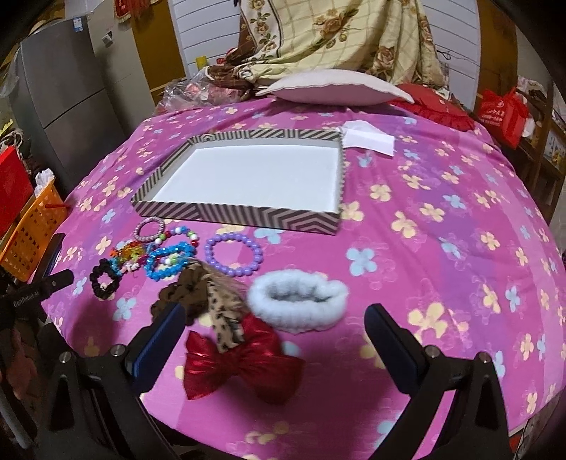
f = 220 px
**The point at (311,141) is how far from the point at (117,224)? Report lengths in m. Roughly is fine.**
0.41 m.

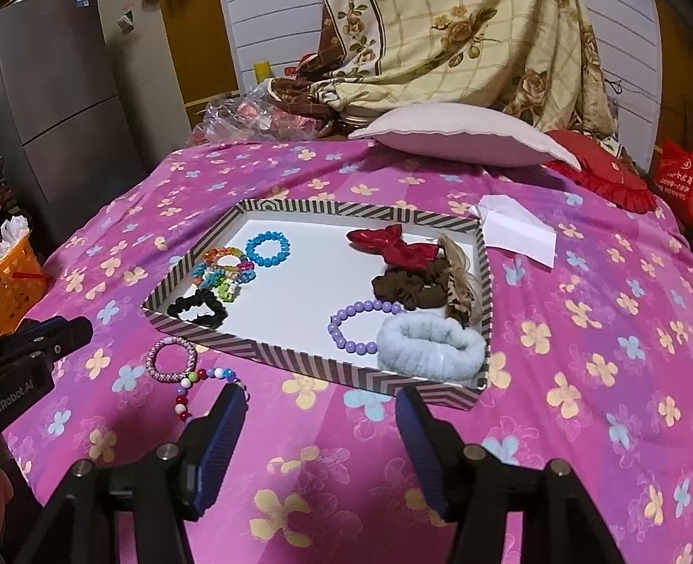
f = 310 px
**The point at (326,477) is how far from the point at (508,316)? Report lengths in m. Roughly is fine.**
0.23 m.

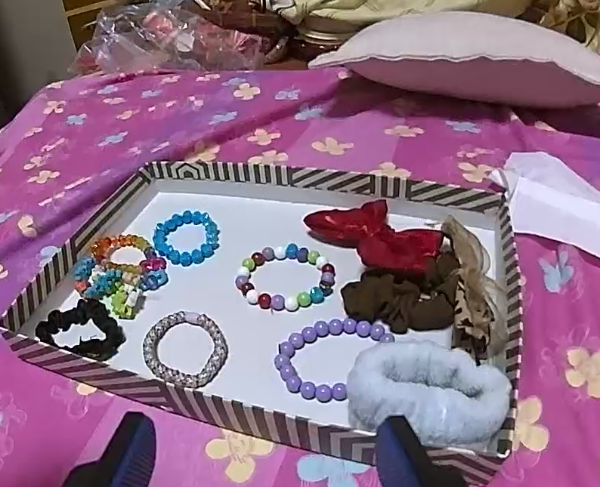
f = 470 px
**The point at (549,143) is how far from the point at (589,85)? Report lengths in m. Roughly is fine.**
0.10 m.

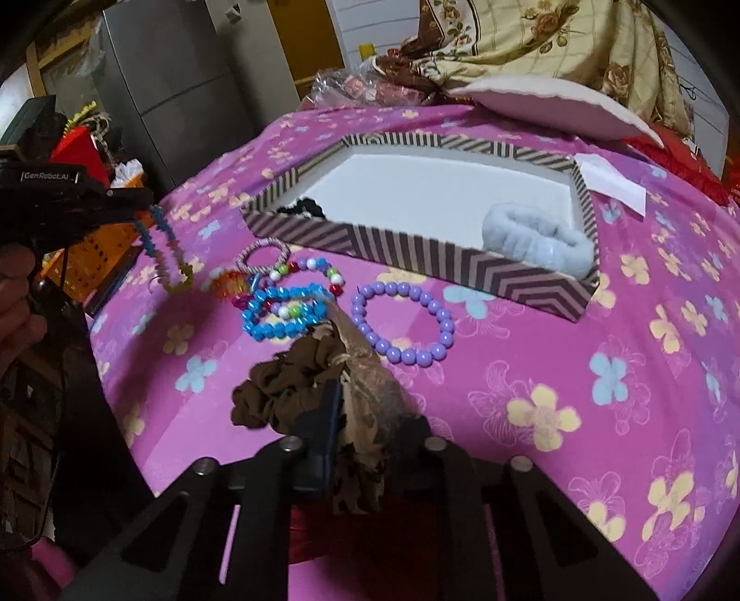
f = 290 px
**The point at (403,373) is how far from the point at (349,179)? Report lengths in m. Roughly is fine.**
0.28 m.

